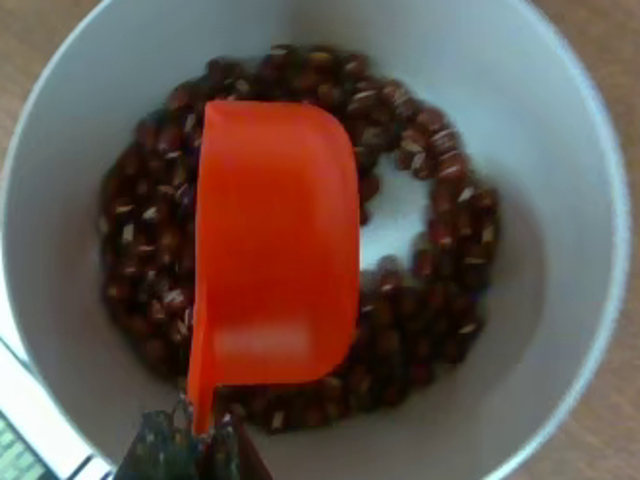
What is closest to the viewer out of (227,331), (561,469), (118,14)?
(227,331)

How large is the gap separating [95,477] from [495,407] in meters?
0.119

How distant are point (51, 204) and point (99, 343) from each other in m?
0.035

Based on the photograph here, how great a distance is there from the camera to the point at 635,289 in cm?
20.3

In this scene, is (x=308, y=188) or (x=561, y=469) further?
(x=561, y=469)

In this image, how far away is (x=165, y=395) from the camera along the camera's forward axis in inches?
5.84

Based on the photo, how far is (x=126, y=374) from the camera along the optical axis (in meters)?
0.145

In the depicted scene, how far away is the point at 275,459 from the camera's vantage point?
145 mm

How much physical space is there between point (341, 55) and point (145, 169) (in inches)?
2.25

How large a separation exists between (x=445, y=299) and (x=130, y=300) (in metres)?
0.076

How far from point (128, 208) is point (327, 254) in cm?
6.6

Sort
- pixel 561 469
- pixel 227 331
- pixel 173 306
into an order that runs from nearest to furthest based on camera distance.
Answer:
pixel 227 331, pixel 173 306, pixel 561 469

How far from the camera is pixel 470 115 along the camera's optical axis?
0.150m

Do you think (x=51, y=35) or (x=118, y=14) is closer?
(x=118, y=14)

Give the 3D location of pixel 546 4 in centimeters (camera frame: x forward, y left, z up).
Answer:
(21.2, -7.0, 7.5)

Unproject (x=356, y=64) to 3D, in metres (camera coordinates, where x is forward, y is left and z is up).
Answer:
(0.160, -0.009, 0.044)

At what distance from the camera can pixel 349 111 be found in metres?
0.161

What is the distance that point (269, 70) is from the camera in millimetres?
160

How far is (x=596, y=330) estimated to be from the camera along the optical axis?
0.118 m

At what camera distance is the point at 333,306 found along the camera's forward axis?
0.112m

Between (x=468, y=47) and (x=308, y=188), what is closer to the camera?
(x=308, y=188)

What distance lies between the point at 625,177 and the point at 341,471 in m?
0.129

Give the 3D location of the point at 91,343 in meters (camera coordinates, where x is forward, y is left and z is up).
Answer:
(0.142, 0.054, -0.025)
